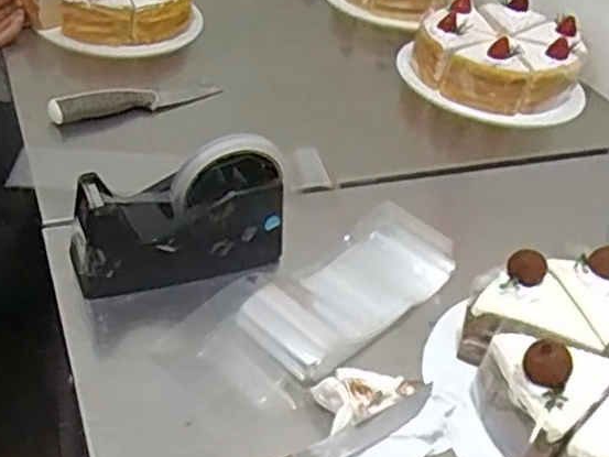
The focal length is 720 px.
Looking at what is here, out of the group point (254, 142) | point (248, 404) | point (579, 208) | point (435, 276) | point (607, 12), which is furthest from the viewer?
point (607, 12)

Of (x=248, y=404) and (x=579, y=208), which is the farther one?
(x=579, y=208)

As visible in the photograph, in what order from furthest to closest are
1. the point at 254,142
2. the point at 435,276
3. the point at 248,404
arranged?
the point at 435,276 > the point at 254,142 > the point at 248,404

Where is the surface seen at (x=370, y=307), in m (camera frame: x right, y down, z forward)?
(0.048, 0.060, 0.562)

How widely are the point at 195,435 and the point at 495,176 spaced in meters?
0.438

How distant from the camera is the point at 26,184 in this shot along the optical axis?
1.923 feet

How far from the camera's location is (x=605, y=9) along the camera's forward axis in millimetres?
898

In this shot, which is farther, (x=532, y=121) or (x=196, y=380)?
(x=532, y=121)

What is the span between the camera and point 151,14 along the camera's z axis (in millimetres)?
773

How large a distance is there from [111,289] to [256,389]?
13.2 centimetres

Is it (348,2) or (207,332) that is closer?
(207,332)

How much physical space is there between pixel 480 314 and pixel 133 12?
490 millimetres

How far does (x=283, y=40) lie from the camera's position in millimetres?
1026

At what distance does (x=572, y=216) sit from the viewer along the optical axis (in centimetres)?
78.6

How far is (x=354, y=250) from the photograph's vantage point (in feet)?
1.916

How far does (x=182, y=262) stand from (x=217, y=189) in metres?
0.061

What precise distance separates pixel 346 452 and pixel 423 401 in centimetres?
6.6

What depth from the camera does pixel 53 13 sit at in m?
0.762

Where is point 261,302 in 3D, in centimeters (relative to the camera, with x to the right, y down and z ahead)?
(-3.1, 5.1, 50.7)

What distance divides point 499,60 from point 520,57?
0.021 metres

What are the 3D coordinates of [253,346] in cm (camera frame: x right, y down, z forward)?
(-3.5, 7.9, 49.3)

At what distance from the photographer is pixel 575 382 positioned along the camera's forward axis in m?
0.461

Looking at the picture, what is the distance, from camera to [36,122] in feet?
2.152
